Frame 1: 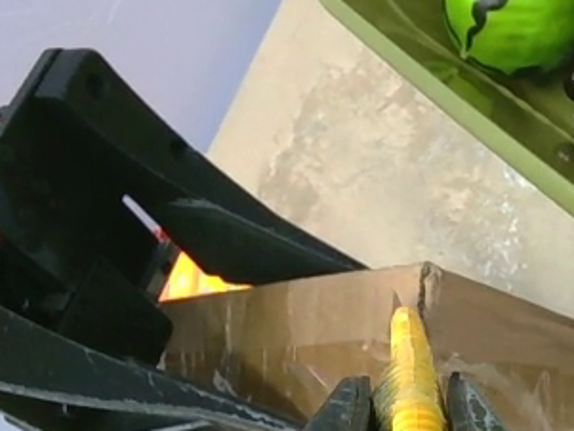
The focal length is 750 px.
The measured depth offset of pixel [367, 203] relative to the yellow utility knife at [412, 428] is 459 millimetres.
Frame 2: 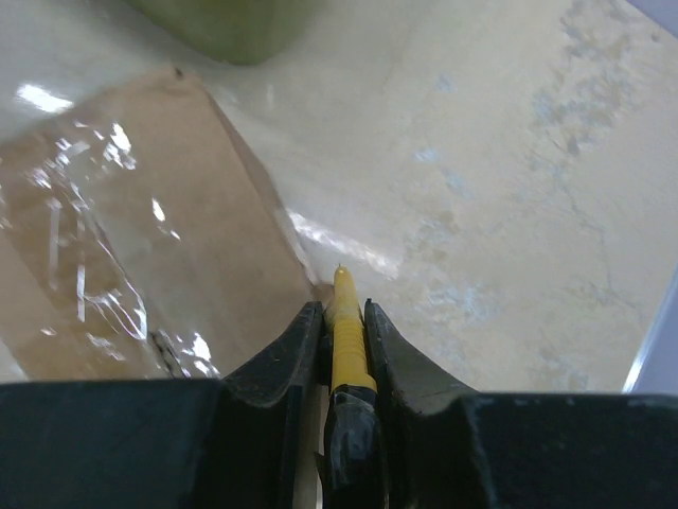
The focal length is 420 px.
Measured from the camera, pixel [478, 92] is 403 millimetres away.
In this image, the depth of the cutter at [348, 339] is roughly 111 millimetres.
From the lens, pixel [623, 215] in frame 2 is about 449 millimetres away.
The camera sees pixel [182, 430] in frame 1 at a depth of 244 millimetres.
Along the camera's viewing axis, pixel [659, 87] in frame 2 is 448 millimetres out.
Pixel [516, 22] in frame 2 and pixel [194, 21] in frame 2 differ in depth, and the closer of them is pixel [194, 21] in frame 2.
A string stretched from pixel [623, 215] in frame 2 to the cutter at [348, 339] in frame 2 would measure 458 millimetres.
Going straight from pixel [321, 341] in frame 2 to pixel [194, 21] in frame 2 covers 251 millimetres.
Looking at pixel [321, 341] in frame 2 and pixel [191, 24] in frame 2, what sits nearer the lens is pixel [321, 341] in frame 2.
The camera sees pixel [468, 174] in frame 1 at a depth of 495 millimetres.
